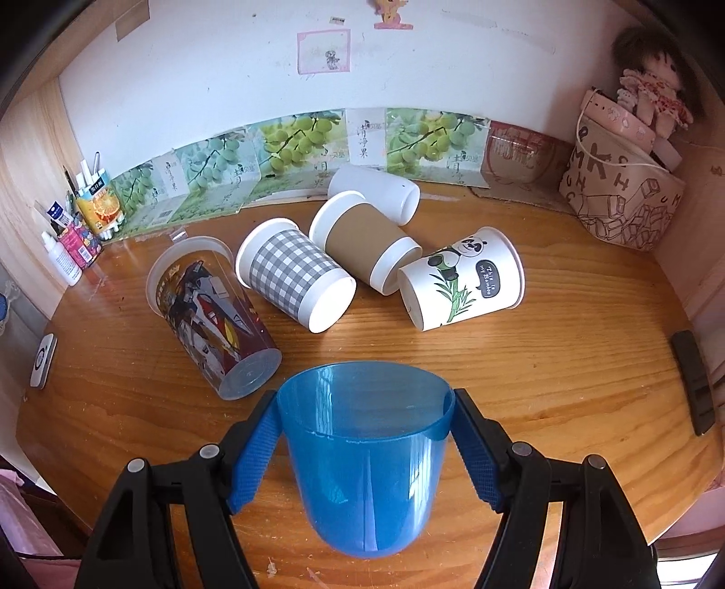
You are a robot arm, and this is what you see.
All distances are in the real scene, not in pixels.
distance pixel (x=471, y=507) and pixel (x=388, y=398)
About 115 mm

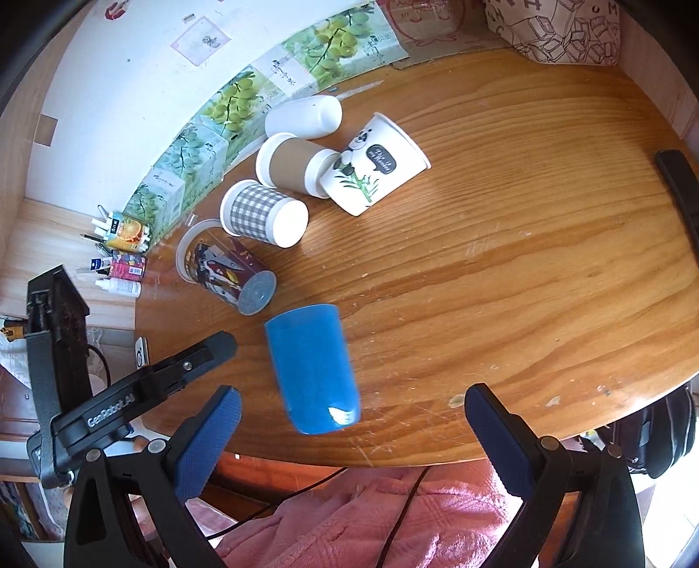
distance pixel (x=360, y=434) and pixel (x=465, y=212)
About 223 mm

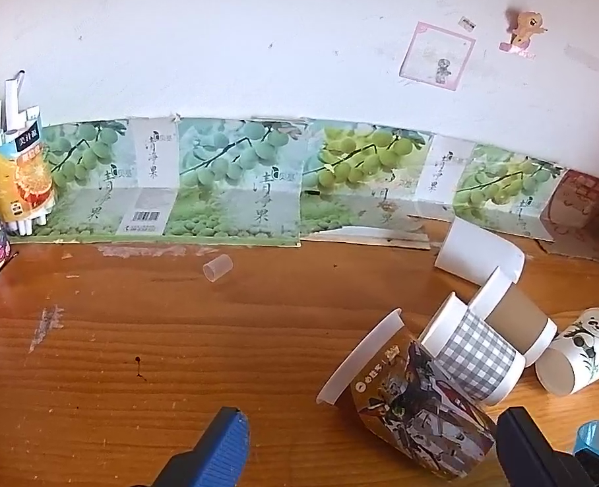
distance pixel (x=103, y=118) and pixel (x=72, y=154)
About 72 mm

